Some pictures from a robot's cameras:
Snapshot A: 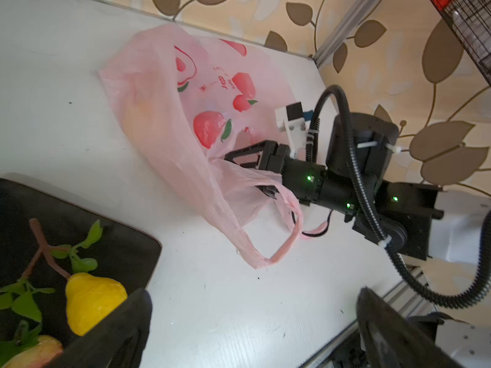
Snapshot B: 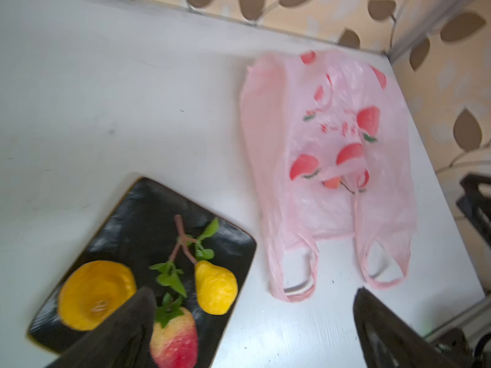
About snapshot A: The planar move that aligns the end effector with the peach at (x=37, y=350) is 7.7 in left and 4.8 in down.
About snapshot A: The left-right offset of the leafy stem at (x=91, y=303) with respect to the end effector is 6.4 in left.
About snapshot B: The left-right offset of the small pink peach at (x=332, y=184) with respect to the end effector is 6.3 in right.
